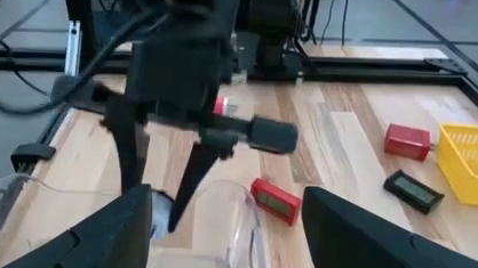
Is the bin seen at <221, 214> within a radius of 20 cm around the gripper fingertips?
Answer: No.
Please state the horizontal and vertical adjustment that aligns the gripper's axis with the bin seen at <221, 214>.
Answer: 2.4 cm right and 19.7 cm down.
